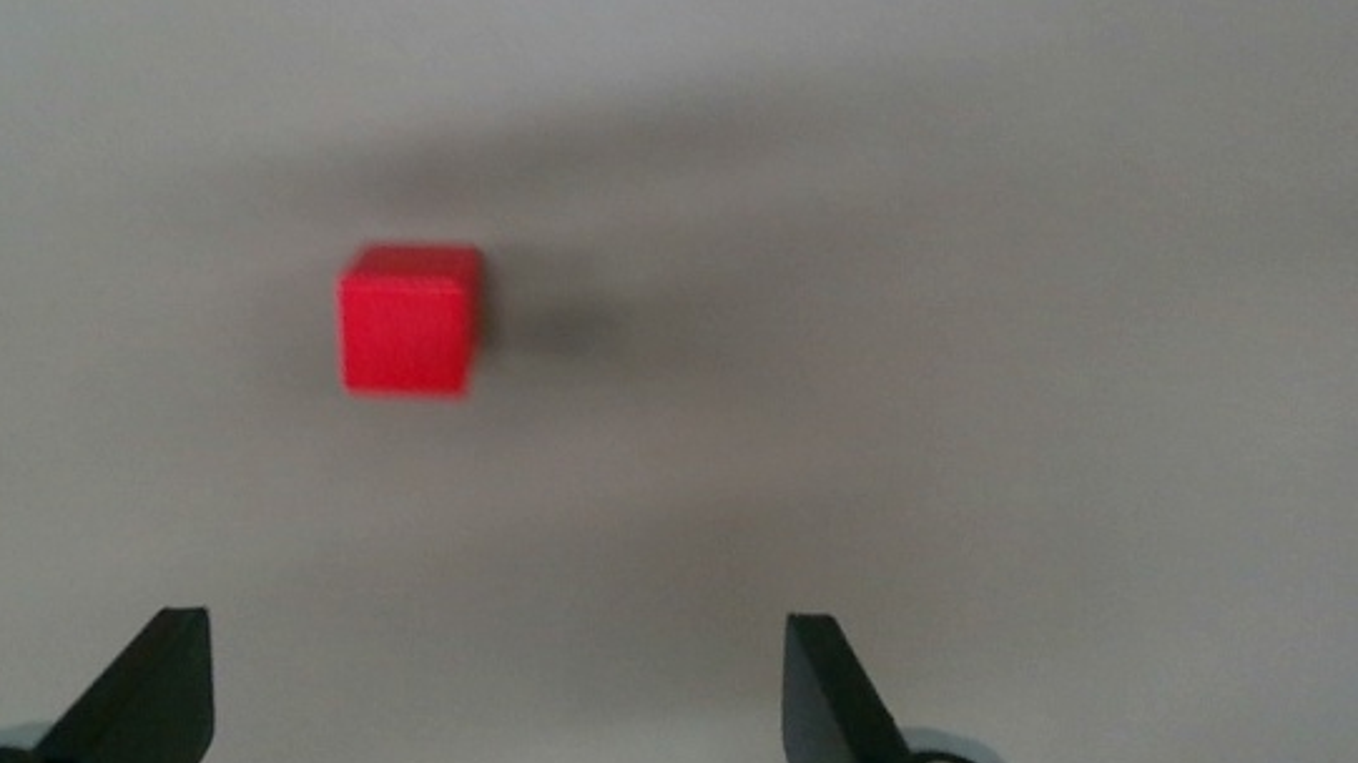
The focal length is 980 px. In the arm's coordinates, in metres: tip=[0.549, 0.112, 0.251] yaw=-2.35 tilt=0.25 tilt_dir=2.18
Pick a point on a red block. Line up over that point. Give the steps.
Red block: at (407, 294)
Going straight down, the gripper lands at: (563, 217)
Error right in the image ≈ -0.055 m
Error up in the image ≈ -0.014 m
Image right, in the arm's axes = (cos(yaw), sin(yaw)) = (cos(-2.35), sin(-2.35)) = (-0.703, -0.711)
Image up, in the arm's axes = (-sin(yaw), cos(yaw)) = (0.711, -0.703)
Move = error right × image right + error up × image up = -0.055 × (-0.703, -0.711) + (-0.014) × (0.711, -0.703) = (0.029, 0.049) m
Goal = tip + move = (0.549, 0.112) + (0.029, 0.049) = (0.578, 0.161) m
Distance to move = √(0.029² + 0.049²) = 0.057 m
Already lined up (within 0.02 m)? 0.057 ≥ 0.02, so no
